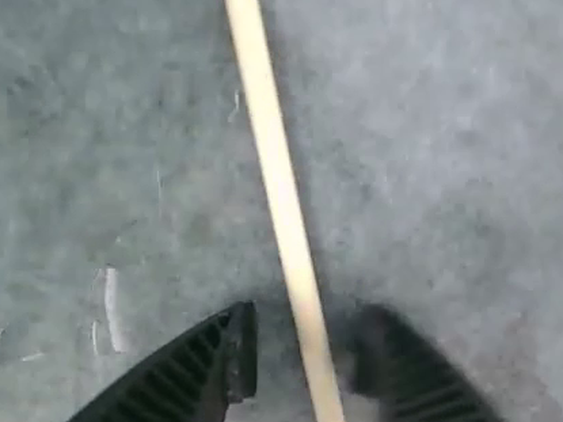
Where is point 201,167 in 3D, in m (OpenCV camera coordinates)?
(-0.015, -0.008, 0.114)

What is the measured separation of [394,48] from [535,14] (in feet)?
0.091

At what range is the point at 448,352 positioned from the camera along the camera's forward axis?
0.123 meters

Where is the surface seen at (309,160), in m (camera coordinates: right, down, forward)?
(0.005, -0.009, 0.115)

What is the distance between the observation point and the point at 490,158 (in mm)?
118

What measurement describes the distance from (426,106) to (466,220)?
0.078 feet

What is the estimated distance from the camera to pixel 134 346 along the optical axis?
0.118 m

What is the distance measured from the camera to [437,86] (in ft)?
0.377

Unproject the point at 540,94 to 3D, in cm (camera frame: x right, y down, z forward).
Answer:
(5.0, -2.2, 11.7)

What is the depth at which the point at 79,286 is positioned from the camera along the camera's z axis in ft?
0.378

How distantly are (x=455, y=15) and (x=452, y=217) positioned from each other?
3.8 centimetres

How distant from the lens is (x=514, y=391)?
4.94 inches

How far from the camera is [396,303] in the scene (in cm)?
12.1

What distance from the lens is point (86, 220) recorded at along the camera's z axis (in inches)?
4.47

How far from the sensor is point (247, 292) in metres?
0.118

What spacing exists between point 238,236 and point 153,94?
0.099 feet

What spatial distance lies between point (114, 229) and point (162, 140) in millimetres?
19

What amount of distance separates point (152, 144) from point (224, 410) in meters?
0.050
